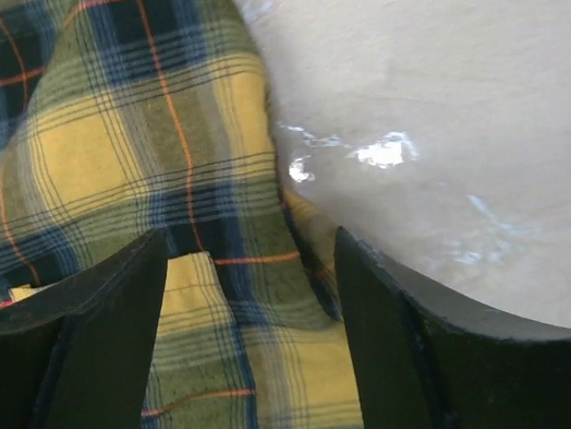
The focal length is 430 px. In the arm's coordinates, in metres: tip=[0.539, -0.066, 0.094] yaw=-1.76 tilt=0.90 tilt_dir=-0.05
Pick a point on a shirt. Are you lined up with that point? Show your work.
Shirt: pixel (82, 83)
Where the gripper would land if lowered straight down: (268, 226)
Offset right in the picture ≈ -0.086 m
Offset up in the picture ≈ 0.066 m
Picture right, in the arm's axes = (cos(yaw), sin(yaw)) = (cos(-1.76), sin(-1.76)) = (-0.188, -0.982)
Picture up, in the arm's axes = (-sin(yaw), cos(yaw)) = (0.982, -0.188)
Move = offset right · picture right + offset up · picture up = -0.086 · (-0.188, -0.982) + 0.066 · (0.982, -0.188) = (0.081, 0.072) m
Goal = tip + move = (0.539, -0.066) + (0.081, 0.072) = (0.620, 0.006) m
Length of the move = √(0.081² + 0.072²) = 0.108 m
Lined up (within 0.02 m)? 0.108 ≥ 0.02, so no
